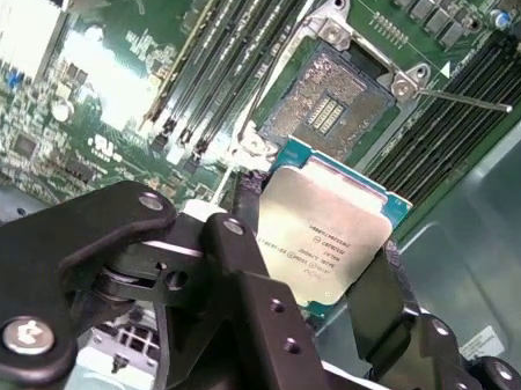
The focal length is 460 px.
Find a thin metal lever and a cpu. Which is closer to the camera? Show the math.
Thin metal lever: at (466, 100), depth ≈ 24.6 cm
Cpu: at (327, 232), depth ≈ 14.5 cm
Comparison: 14.5 < 24.6
Closer: cpu
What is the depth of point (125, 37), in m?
0.23
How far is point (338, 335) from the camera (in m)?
0.31
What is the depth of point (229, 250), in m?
0.10
